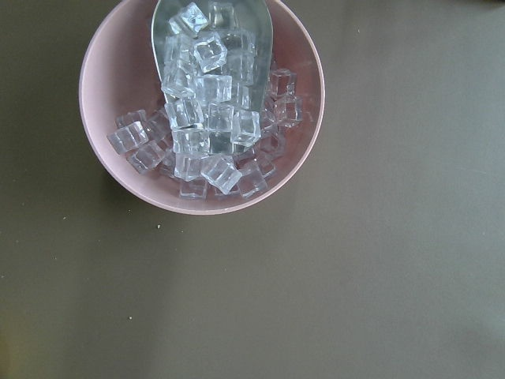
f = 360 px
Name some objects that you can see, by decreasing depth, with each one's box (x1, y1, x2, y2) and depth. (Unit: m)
clear ice cube: [267, 68, 297, 99], 0.344 m
clear ice cube: [274, 96, 302, 128], 0.342 m
clear ice cube: [127, 141, 165, 174], 0.337 m
clear ice cube: [116, 110, 147, 129], 0.335 m
clear ice cube: [179, 178, 208, 200], 0.334 m
pink bowl: [79, 0, 324, 215], 0.333 m
clear ice cube: [107, 121, 149, 154], 0.320 m
clear ice cube: [238, 160, 267, 198], 0.314 m
clear ice cube: [174, 153, 207, 182], 0.312 m
clear ice cube: [209, 131, 233, 155], 0.311 m
clear ice cube: [223, 51, 255, 85], 0.307 m
clear ice cube: [172, 127, 209, 154], 0.306 m
clear ice cube: [208, 2, 238, 29], 0.304 m
clear ice cube: [201, 156, 242, 194], 0.303 m
clear ice cube: [165, 99, 204, 129], 0.302 m
clear ice cube: [207, 103, 234, 132], 0.302 m
clear ice cube: [231, 110, 261, 147], 0.301 m
clear ice cube: [169, 2, 208, 38], 0.300 m
clear ice cube: [193, 32, 227, 73], 0.299 m
clear ice cube: [195, 74, 232, 107], 0.298 m

